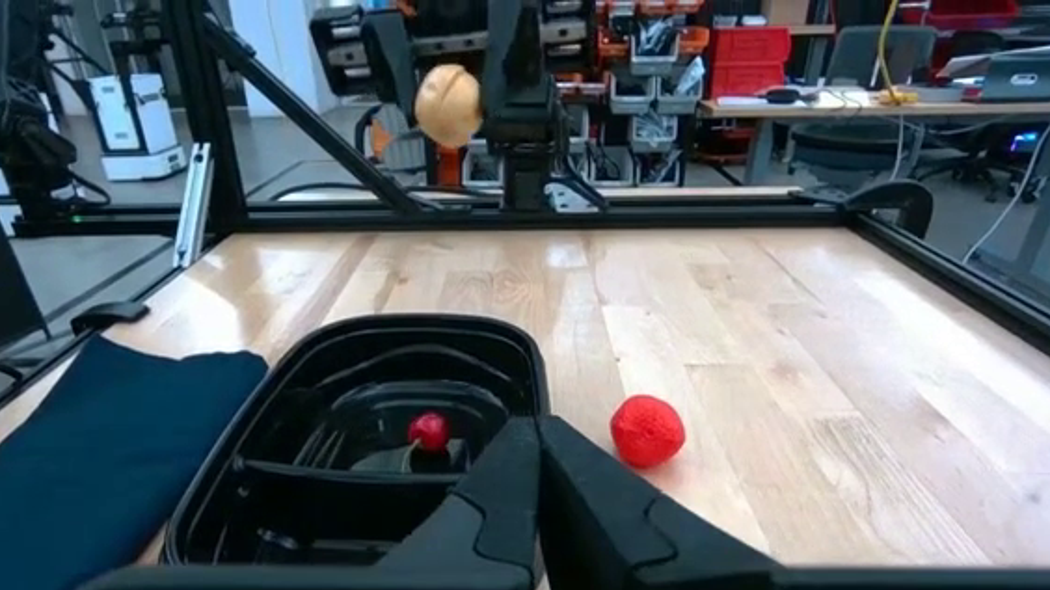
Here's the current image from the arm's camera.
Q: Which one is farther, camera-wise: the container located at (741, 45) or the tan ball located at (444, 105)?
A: container
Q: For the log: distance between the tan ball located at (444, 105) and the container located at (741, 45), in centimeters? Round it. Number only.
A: 214
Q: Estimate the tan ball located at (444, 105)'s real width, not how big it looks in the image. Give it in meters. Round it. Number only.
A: 0.04
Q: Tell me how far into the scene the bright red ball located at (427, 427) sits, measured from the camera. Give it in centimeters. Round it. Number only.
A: 34
